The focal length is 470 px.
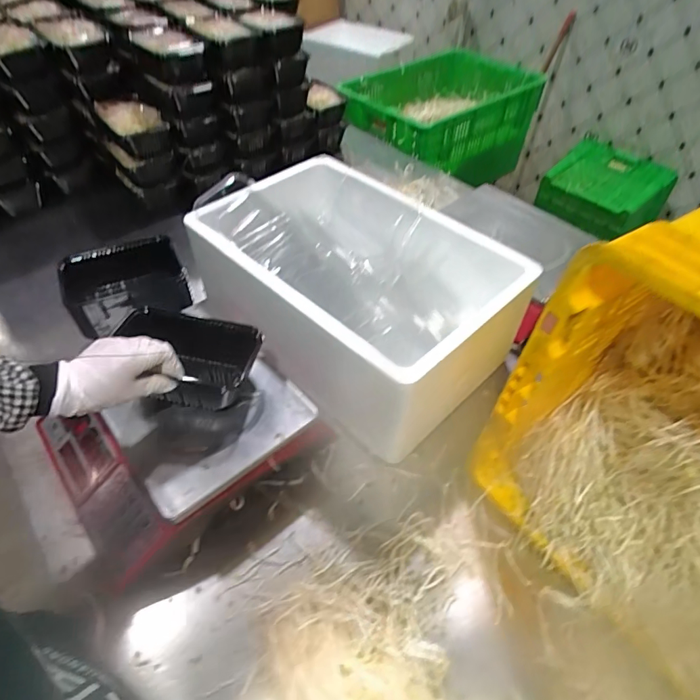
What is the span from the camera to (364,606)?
1.835 ft

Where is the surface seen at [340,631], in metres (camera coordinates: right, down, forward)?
(-0.011, 0.322, 0.536)

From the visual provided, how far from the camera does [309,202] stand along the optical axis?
861mm

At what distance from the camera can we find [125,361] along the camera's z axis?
19.41 inches

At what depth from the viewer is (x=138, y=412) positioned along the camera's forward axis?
0.611 metres

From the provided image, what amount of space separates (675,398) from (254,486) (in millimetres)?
535

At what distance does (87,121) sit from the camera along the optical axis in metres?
1.093

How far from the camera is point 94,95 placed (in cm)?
110.9

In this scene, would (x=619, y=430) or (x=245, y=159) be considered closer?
(x=619, y=430)

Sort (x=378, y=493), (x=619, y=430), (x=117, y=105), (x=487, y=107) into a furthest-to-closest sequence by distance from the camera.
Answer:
(x=487, y=107) > (x=117, y=105) > (x=378, y=493) > (x=619, y=430)

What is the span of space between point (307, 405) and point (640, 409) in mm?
401

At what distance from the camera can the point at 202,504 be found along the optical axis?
549 mm

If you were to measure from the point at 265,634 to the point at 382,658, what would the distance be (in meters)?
0.135

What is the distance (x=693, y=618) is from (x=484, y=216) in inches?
28.25

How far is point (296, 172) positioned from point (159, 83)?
43.1cm

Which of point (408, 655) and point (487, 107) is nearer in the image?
point (408, 655)

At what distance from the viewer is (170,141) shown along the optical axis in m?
1.041

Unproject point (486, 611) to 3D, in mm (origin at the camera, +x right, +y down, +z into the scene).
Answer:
(165, 316, 565)

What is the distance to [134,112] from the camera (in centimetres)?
103.3

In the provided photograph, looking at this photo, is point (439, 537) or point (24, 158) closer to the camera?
point (439, 537)

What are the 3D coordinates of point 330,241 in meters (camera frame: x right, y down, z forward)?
(-0.037, -0.206, 0.888)

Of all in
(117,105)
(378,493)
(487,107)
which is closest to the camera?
(378,493)

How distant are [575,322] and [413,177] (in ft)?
3.223
